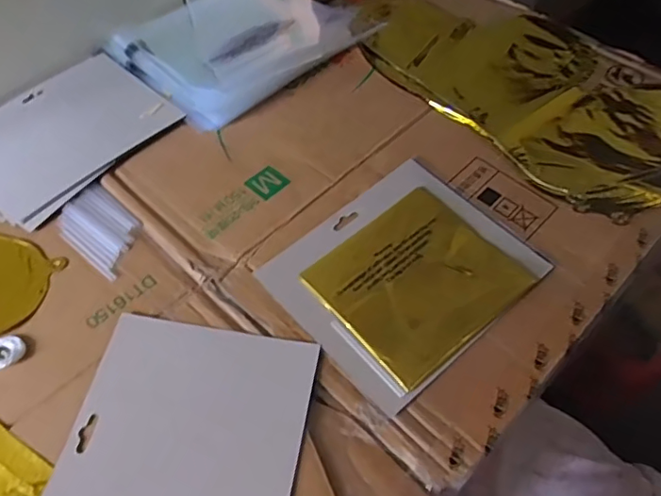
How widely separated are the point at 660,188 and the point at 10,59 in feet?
2.483

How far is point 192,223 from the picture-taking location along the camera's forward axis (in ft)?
1.701

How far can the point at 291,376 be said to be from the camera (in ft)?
1.396

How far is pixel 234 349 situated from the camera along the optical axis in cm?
43.8

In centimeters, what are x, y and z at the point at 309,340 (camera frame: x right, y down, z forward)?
(-1.7, 7.4, 44.4)

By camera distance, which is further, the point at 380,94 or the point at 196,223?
the point at 380,94

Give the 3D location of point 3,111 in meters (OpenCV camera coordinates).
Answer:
(-0.360, -0.150, 0.606)

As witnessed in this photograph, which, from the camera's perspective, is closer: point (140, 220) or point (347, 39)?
point (140, 220)

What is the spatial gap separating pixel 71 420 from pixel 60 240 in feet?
0.574

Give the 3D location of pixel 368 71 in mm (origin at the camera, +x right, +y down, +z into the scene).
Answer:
(43, -201, 638)

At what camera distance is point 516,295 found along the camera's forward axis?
0.469 meters

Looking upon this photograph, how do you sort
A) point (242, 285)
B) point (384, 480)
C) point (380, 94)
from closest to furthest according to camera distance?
point (384, 480)
point (242, 285)
point (380, 94)

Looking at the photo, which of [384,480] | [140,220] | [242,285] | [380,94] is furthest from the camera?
[380,94]

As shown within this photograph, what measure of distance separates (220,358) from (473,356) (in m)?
0.198

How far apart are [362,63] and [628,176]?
12.01 inches

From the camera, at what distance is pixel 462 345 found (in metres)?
0.444

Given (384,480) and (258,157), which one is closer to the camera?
(384,480)

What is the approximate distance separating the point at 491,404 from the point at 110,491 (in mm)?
277

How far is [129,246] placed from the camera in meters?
0.503

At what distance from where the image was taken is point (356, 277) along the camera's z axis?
0.471 meters

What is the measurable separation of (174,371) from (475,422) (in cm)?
22.8

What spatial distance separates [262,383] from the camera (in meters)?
0.421

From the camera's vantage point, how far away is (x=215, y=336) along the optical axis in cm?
44.4
